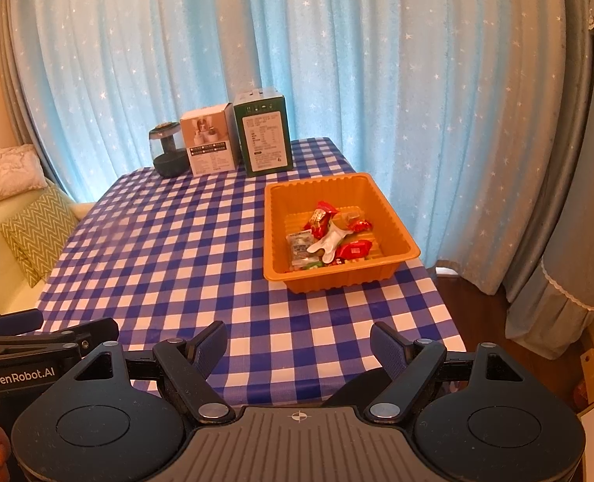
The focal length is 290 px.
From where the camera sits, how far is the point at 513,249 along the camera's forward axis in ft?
3.429

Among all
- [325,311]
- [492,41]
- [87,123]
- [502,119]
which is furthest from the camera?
[87,123]

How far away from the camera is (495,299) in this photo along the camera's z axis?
1.224 meters

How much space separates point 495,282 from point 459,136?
74.5 cm

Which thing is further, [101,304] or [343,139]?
[343,139]

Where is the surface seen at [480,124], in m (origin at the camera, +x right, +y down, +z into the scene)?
(0.683, -0.445, 0.877)

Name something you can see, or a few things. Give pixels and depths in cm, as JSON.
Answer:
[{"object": "tray", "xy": [393, 224], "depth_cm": 44.3}, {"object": "table", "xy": [174, 236], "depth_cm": 58.9}, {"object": "curtain", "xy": [378, 84], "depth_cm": 85.5}]

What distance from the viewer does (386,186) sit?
110.2 centimetres

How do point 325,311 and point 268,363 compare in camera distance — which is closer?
point 268,363

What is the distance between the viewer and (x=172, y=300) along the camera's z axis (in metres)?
0.447

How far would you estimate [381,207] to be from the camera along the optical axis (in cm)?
48.9

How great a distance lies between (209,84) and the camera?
980mm

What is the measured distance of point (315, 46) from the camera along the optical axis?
784mm

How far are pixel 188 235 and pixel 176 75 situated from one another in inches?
28.65

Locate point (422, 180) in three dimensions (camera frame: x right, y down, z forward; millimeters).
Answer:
(468, -231, 1017)

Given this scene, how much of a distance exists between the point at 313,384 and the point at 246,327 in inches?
5.05

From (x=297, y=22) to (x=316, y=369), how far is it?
37.34 inches

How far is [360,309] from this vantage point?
397mm
